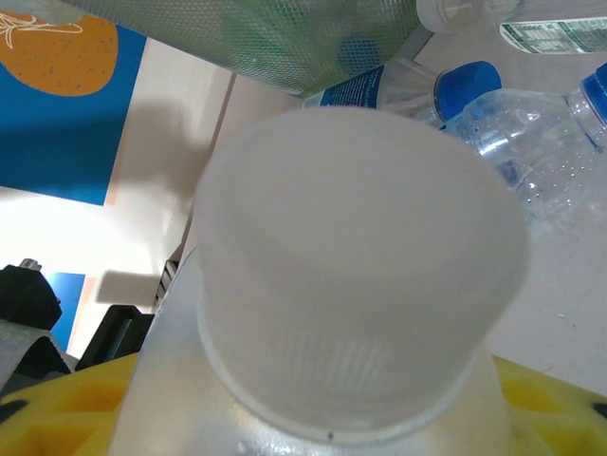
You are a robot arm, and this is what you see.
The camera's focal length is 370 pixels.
* **the spot at 575,37 camera depth:** 16 centimetres
* **the spot at 249,256 depth value:** 6 centimetres
* **spatial distance the spot at 596,109 to the spot at 249,256:** 16 centimetres
* **less depth (the spot at 153,368 vs the spot at 459,130):** The spot at 153,368
